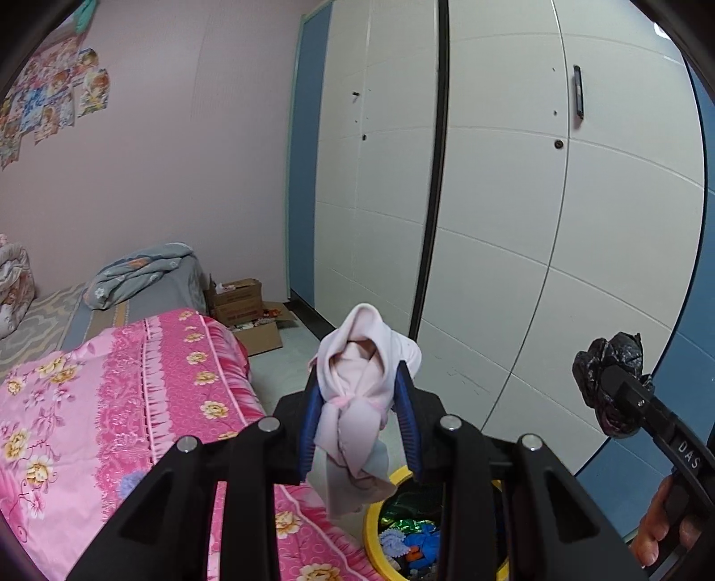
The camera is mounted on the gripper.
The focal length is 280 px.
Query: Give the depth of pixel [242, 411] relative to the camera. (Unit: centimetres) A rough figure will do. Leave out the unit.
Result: 45
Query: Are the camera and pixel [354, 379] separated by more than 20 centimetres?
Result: No
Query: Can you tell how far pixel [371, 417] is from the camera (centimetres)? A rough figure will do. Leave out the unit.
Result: 9
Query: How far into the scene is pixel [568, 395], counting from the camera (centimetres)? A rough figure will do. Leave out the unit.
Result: 52
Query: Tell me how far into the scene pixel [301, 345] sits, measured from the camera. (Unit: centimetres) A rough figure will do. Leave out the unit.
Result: 160
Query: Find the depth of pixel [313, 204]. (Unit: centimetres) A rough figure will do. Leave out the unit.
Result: 135
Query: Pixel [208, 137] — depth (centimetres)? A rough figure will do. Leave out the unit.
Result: 117
